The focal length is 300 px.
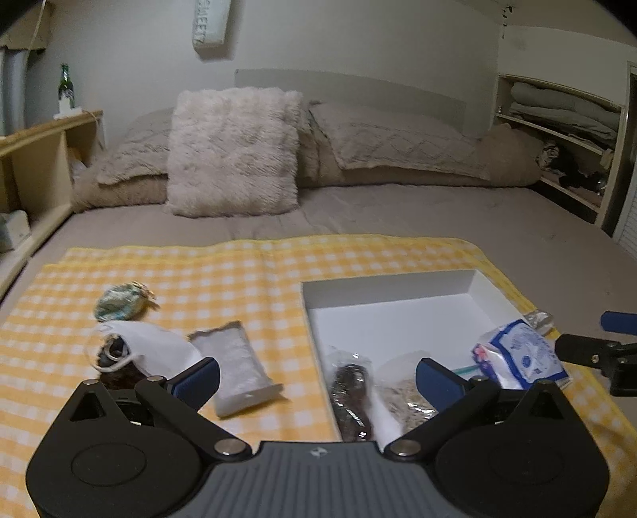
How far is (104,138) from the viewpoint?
2.814ft

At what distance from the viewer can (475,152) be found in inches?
40.35

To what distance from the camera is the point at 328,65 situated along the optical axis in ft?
3.18

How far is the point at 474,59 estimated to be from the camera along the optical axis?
1.04m

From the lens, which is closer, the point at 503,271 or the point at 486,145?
the point at 503,271

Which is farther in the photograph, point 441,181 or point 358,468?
point 441,181

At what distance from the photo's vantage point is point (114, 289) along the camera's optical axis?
378 mm

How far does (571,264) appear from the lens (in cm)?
63.1

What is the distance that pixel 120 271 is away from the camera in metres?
0.48

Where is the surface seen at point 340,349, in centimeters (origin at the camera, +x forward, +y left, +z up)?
(38.3, -3.0, -7.6)

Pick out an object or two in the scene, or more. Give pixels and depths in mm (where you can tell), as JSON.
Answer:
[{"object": "white face mask", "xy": [153, 349], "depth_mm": 305}, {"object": "grey packet", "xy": [235, 369], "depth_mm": 326}, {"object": "dark hair-tie bag", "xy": [352, 393]}]

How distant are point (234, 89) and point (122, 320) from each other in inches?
26.56

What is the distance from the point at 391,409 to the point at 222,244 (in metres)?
0.46

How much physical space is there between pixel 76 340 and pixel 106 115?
3.388 ft

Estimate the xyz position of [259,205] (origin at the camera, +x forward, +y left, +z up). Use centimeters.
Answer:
(69.9, 14.3, 21.2)

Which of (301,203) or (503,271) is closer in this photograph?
(503,271)

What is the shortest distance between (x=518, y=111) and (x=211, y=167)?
63.08 inches

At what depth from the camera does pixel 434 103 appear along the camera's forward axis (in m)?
1.18
